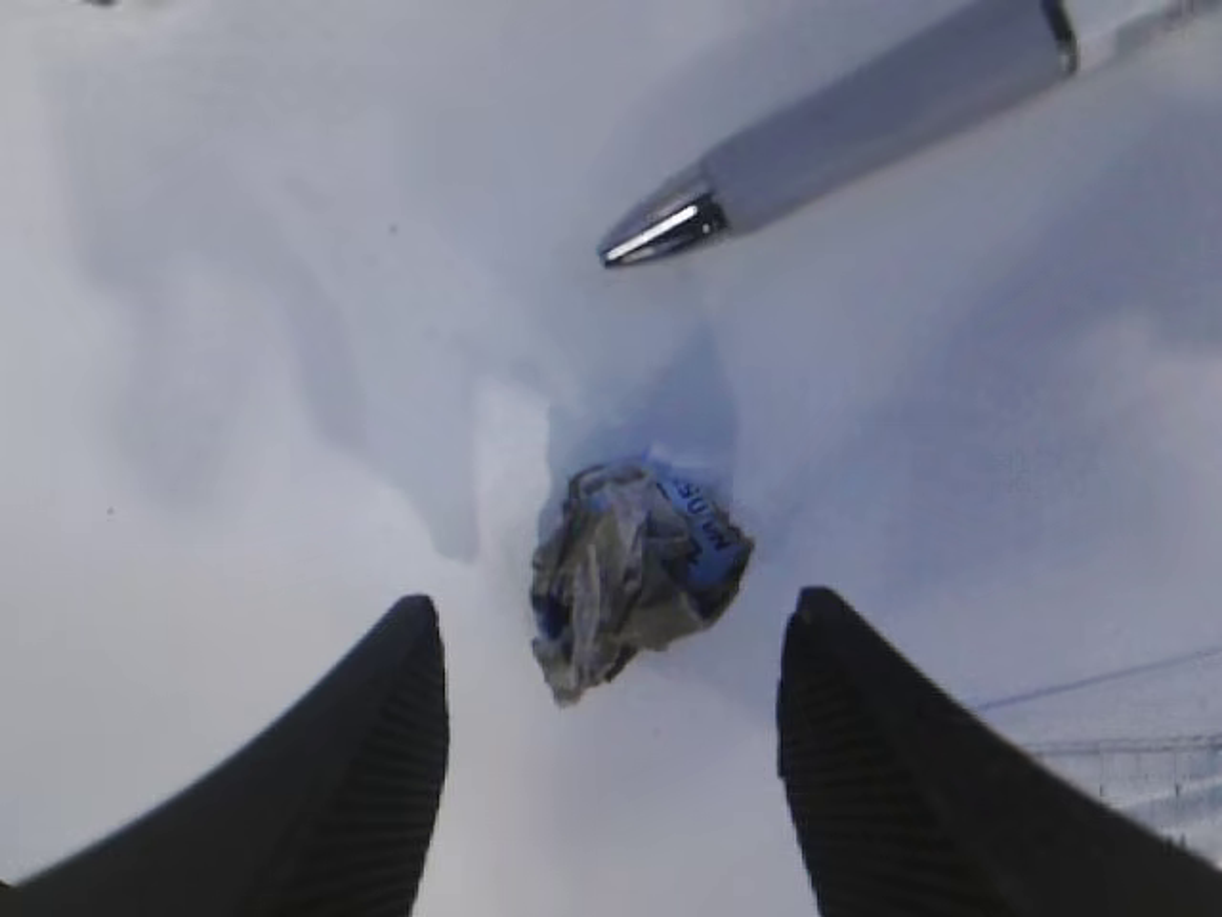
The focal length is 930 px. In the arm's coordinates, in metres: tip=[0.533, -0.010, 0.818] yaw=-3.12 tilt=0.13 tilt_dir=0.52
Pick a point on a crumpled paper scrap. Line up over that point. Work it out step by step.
Crumpled paper scrap: at (631, 575)
Where the gripper would land: (609, 592)
Offset right in the image ≈ 0.003 m
Offset up in the image ≈ 0.002 m
Image right, in the arm's axes = (cos(yaw), sin(yaw)) = (cos(-3.12), sin(-3.12)) = (-1.000, -0.022)
Image up, in the arm's axes = (-sin(yaw), cos(yaw)) = (0.022, -1.000)
Move = offset right × image right + offset up × image up = 0.003 × (-1.000, -0.022) + 0.002 × (0.022, -1.000) = (-0.003, -0.002) m
Goal = tip + move = (0.533, -0.010) + (-0.003, -0.002) = (0.530, -0.012) m
Length of the move = √((-0.003)² + (-0.002)²) = 0.004 m
Lined up before moving (within 0.02 m)? 0.004 < 0.02, so yes
